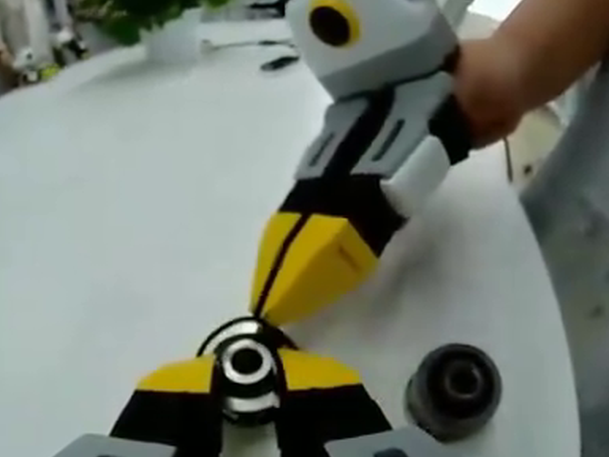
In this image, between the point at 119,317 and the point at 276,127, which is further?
the point at 276,127

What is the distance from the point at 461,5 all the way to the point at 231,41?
2.430ft

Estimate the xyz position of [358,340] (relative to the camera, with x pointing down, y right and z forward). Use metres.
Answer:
(0.054, 0.027, 0.155)

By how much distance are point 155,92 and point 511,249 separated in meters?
0.53

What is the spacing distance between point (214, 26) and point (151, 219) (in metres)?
1.46

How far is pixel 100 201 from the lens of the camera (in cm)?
23.4

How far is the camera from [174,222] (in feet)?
0.71

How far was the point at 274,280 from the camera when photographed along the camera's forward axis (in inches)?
5.16

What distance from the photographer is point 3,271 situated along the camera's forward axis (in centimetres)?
16.3

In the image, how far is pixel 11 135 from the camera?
36.6 cm

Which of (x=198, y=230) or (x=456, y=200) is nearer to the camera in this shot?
(x=198, y=230)

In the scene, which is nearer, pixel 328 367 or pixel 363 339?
pixel 328 367

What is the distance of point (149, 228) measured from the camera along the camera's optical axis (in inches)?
8.30

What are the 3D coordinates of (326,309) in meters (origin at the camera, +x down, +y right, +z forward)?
(0.041, 0.012, 0.170)

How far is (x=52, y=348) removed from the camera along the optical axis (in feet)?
0.43

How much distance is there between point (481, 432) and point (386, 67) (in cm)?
17.5

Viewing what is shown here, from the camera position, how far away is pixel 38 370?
4.66 inches

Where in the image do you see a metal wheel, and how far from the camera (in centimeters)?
[249, 370], 12.3 centimeters
